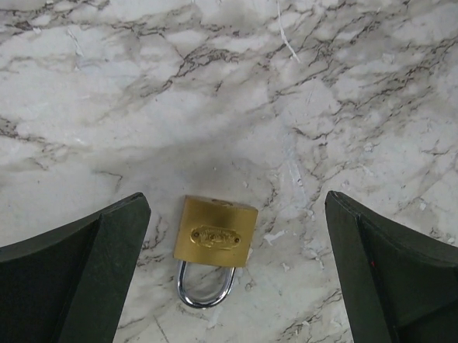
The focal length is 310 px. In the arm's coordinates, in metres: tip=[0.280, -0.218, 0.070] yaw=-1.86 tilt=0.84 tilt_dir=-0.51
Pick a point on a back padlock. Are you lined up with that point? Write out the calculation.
Back padlock: at (216, 228)
Spot straight below the gripper: (219, 183)
Error right in the picture ≈ -0.005 m
Error up in the picture ≈ -0.026 m
Picture right, in the arm's axes = (cos(yaw), sin(yaw)) = (cos(-1.86), sin(-1.86)) = (-0.285, -0.958)
Picture up, in the arm's axes = (-sin(yaw), cos(yaw)) = (0.958, -0.285)
Move = error right × picture right + error up × picture up = -0.005 × (-0.285, -0.958) + (-0.026) × (0.958, -0.285) = (-0.023, 0.012) m
New position = tip + move = (0.280, -0.218) + (-0.023, 0.012) = (0.257, -0.206) m
Length of the move = √((-0.023)² + 0.012²) = 0.026 m
Lined up (within 0.02 m)? 0.026 ≥ 0.02, so no
